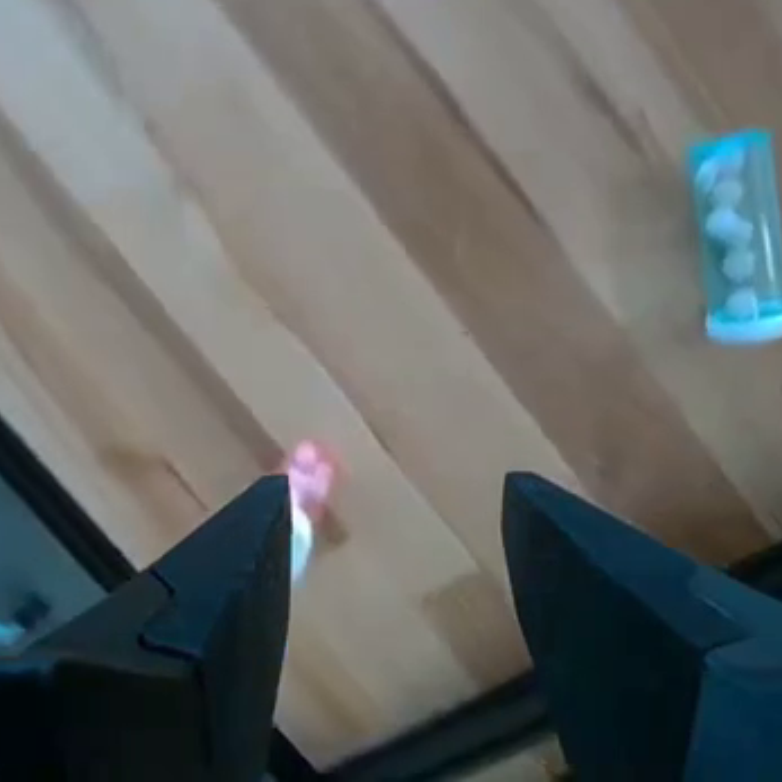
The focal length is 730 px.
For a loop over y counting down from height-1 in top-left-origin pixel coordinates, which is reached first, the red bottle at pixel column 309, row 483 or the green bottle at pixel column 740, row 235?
The red bottle.
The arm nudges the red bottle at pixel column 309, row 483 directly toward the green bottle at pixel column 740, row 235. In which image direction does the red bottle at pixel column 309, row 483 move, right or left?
Right.
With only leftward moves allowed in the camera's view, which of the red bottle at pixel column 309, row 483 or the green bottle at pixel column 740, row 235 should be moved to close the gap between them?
The green bottle.
